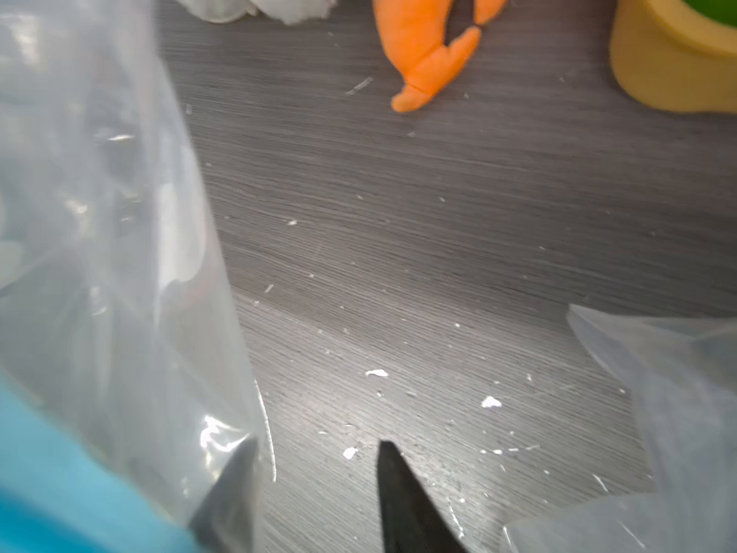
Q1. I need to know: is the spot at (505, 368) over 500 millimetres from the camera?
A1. No.

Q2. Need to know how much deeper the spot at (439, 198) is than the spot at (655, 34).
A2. Roughly 75 millimetres.

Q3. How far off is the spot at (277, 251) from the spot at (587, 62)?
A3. Roughly 244 millimetres.

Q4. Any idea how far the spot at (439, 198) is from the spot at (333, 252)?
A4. Roughly 88 millimetres.

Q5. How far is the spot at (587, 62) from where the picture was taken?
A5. Roughly 216 millimetres.

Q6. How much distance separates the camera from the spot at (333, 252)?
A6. Roughly 251 millimetres.

